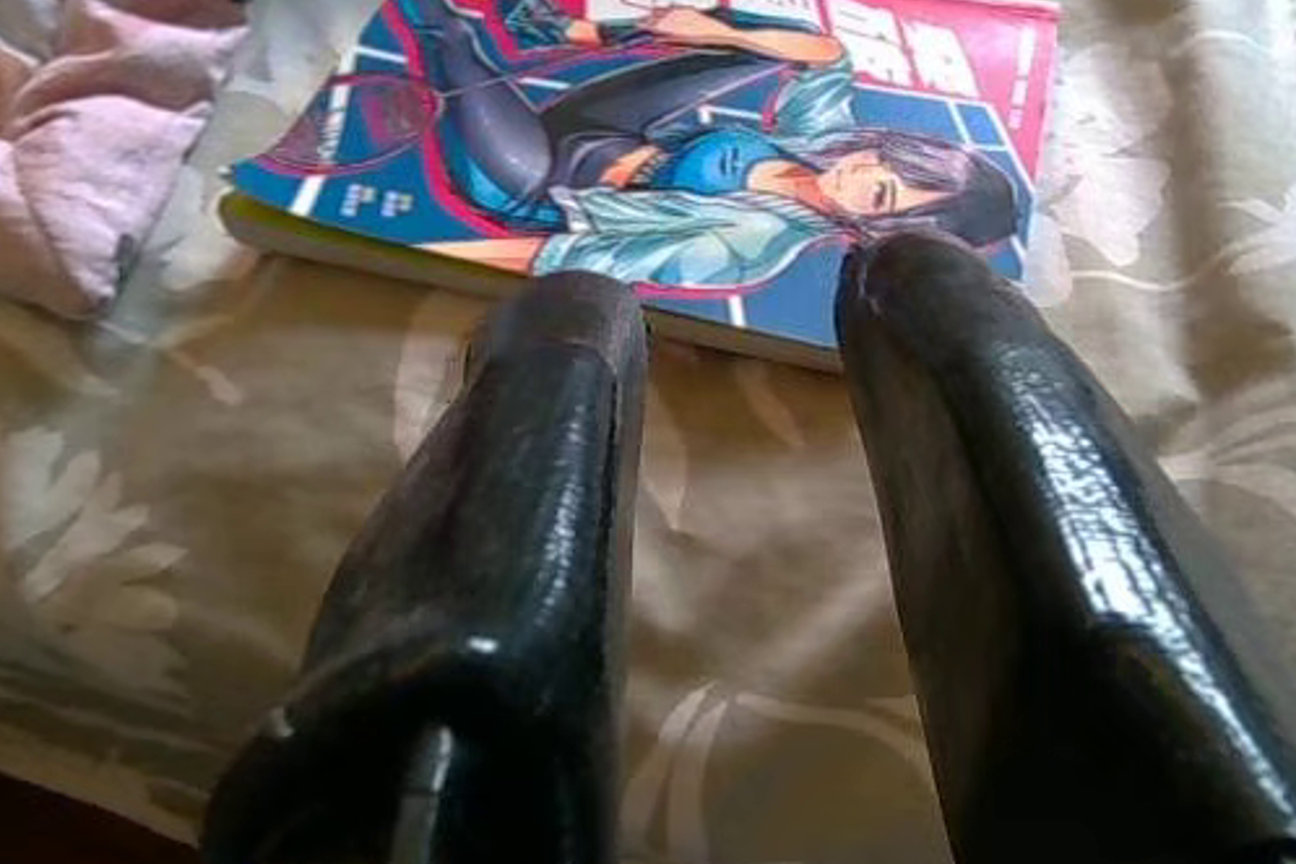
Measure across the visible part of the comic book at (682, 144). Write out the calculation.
Physical span ≈ 21.1 cm
Endpoints: (323, 87), (1032, 200)
Span in the image = √((1032 - 323)² + (200 - 87)²) = 718 px
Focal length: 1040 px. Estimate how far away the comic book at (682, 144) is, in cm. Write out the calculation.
Depth = focal length · physical span / span in the image = 1040 · 21.1 / 718 = 30.6 cm
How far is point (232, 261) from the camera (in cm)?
29.4
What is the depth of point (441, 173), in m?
0.29
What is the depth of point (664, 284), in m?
0.26
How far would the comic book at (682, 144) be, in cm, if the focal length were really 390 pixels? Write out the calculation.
Depth = focal length · physical span / span in the image = 390 · 21.1 / 718 = 11.5 cm
